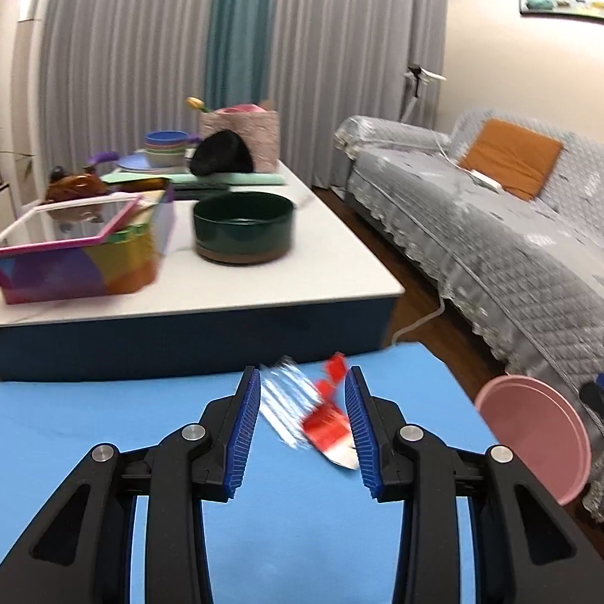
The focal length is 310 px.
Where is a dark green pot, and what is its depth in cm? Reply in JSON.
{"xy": [238, 227], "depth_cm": 35.4}
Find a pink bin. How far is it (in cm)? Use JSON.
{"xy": [527, 415], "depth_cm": 43.5}
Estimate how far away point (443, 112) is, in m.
1.868
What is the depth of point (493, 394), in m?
0.423
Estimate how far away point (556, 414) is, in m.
0.386
